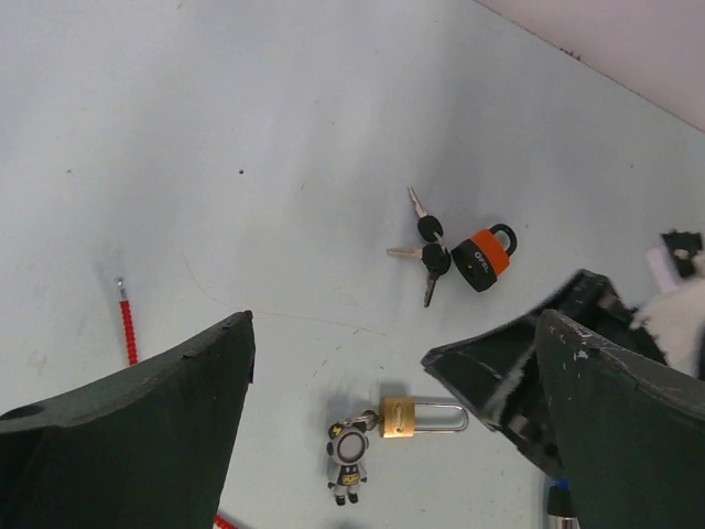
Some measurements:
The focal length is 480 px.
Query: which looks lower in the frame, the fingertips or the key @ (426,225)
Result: the fingertips
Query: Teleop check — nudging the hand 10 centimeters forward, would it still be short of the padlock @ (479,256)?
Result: yes
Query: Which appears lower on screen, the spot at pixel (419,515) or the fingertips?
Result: the spot at pixel (419,515)
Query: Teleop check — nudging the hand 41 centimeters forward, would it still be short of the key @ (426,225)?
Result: no
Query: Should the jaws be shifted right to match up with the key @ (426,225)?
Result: yes
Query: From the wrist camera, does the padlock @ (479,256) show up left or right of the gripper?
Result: right
